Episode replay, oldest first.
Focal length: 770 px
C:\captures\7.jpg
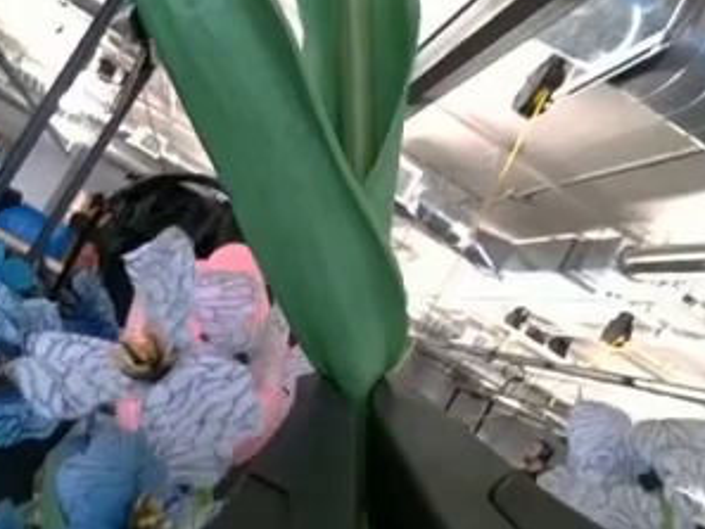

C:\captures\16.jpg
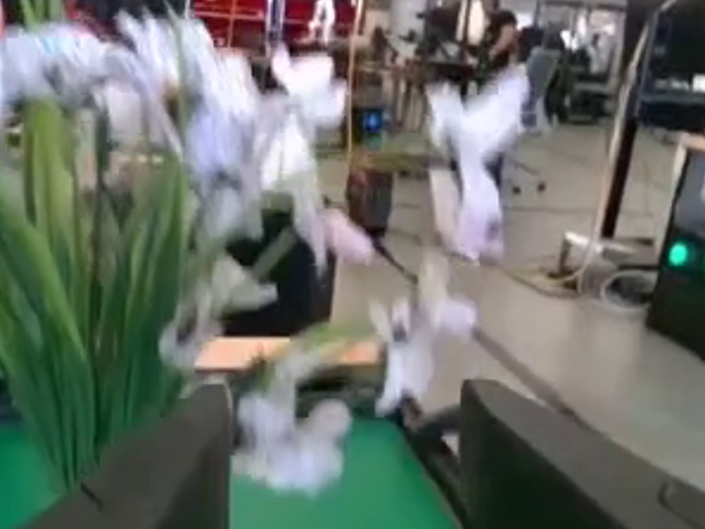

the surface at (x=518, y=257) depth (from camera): 13.7 feet
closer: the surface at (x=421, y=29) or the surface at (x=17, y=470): the surface at (x=17, y=470)
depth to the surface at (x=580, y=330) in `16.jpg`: 11.0 feet
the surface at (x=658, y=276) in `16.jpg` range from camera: 11.5 feet
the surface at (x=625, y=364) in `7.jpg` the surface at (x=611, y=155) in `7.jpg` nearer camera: the surface at (x=611, y=155) in `7.jpg`
